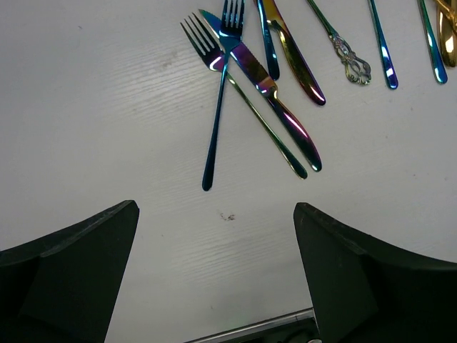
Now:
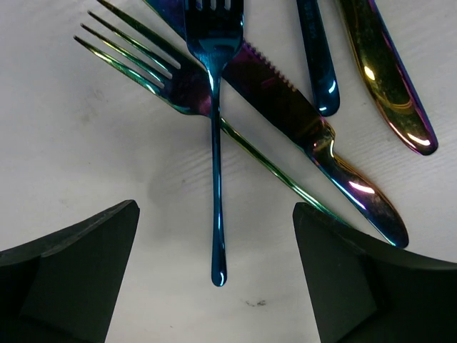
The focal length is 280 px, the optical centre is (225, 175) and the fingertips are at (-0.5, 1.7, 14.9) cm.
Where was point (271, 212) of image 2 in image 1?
[245, 132]
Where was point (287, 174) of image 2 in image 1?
[255, 106]
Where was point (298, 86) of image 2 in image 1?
[261, 63]
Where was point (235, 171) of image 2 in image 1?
[230, 103]
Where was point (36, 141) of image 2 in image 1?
[136, 72]
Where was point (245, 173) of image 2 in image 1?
[235, 105]
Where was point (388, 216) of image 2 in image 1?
[307, 142]
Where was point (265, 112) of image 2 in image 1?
[247, 72]
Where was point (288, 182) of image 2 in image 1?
[255, 112]
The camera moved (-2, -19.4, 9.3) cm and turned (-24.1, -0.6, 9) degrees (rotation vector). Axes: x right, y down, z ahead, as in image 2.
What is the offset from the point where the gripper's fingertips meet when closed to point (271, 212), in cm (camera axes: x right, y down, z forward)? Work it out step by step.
Same point in image 1: (245, 132)
Lens distortion: small
Without the rotation = (245, 132) rotated by (24.1, 0.6, -9) degrees = (233, -9)
Disparity in y = -9 - 212 = -221 px
Pixels from centre = -9 - 175 = -184 px
Depth = (focal length * move down - pixels from centre * move ahead) / disparity = (280 * (-19.4) - (-184) * 9.3) / (-221) = (-5432 - (-1711.2)) / (-221) = -3720.8 / (-221) = 16.8 cm
Right of the camera = (x - centre x) * depth / focal length = (271 - 225) * 16.8 / 280 = 2.8 cm
Down from the camera = (y - centre y) * depth / focal length = (212 - 175) * 16.8 / 280 = 2.2 cm
From the fingertips = (right, down, depth) - fingertips = (2.8, 2.2, 16.8) - (-0.5, 1.7, 14.9) = (3.3, 0.5, 1.9) cm
Between the fingers? maybe
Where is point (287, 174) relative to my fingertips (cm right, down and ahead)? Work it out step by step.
Same point in image 1: (255, 106)
Lens distortion: small
Without the rotation = (255, 106) rotated by (24.1, 0.6, -9) degrees = (241, -49)
Disparity in y = -49 - 174 = -223 px
Pixels from centre = -49 - 175 = -224 px
Depth = (focal length * move down - pixels from centre * move ahead) / disparity = (280 * (-19.4) - (-224) * 9.3) / (-223) = (-5432 - (-2083.2)) / (-223) = -3348.8 / (-223) = 15.0 cm
Right of the camera = (x - centre x) * depth / focal length = (287 - 225) * 15.0 / 280 = 3.3 cm
Down from the camera = (y - centre y) * depth / focal length = (174 - 175) * 15.0 / 280 = -0.1 cm
From the fingertips = (right, down, depth) - fingertips = (3.3, -0.1, 15.0) - (-0.5, 1.7, 14.9) = (3.8, -1.8, 0.1) cm
Between the fingers? maybe
